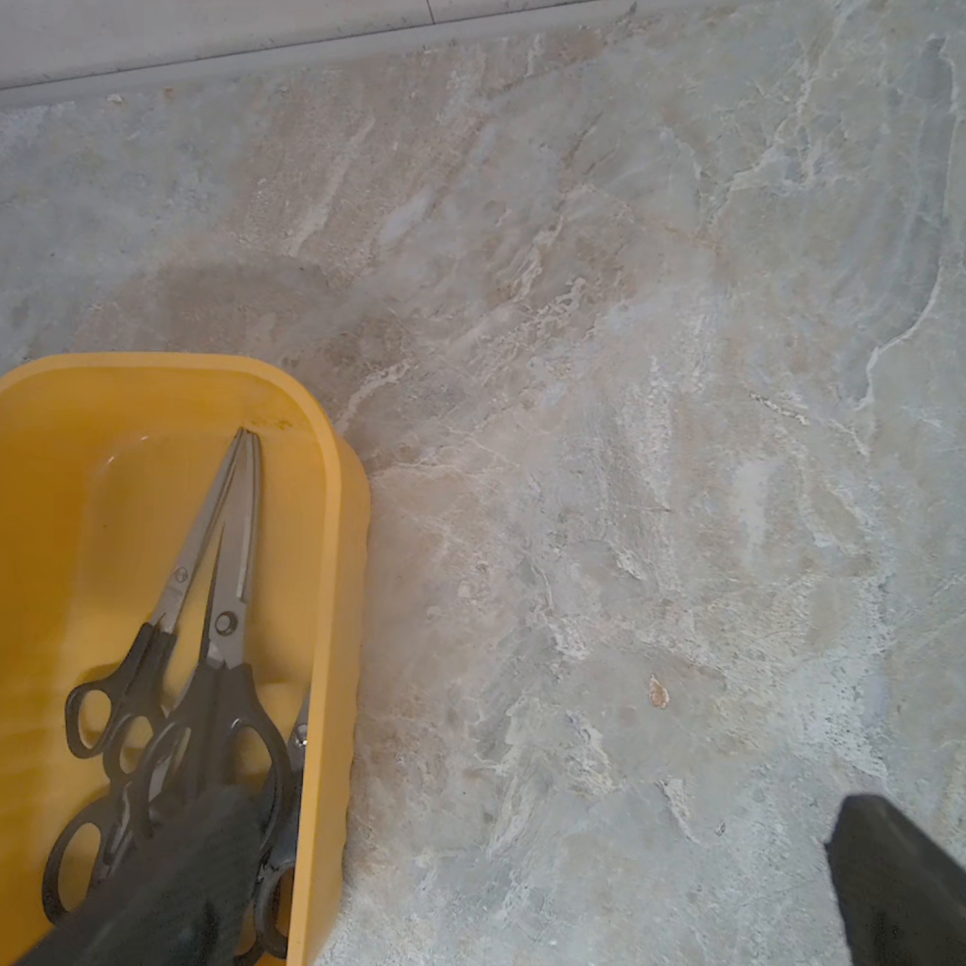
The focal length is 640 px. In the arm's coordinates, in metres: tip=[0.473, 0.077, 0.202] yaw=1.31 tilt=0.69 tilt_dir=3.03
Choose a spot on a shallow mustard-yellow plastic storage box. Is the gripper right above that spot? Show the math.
Shallow mustard-yellow plastic storage box: at (85, 448)
Going straight down, the gripper lands at: (596, 679)
Gap right in the image ≈ -0.240 m
Gap up in the image ≈ 0.095 m
Image right, in the arm's axes = (cos(yaw), sin(yaw)) = (cos(1.31), sin(1.31)) = (0.258, 0.966)
Image up, in the arm's axes = (-sin(yaw), cos(yaw)) = (-0.966, 0.258)
Move = gap right * image right + gap up * image up = -0.240 * (0.258, 0.966) + 0.095 * (-0.966, 0.258) = (-0.154, -0.207) m
New position = tip + move = (0.473, 0.077) + (-0.154, -0.207) = (0.319, -0.130) m
Distance to move = sqrt((-0.154)^2 + (-0.207)^2) = 0.258 m
Lined up (within 0.02 m)? 0.258 >= 0.02, so no
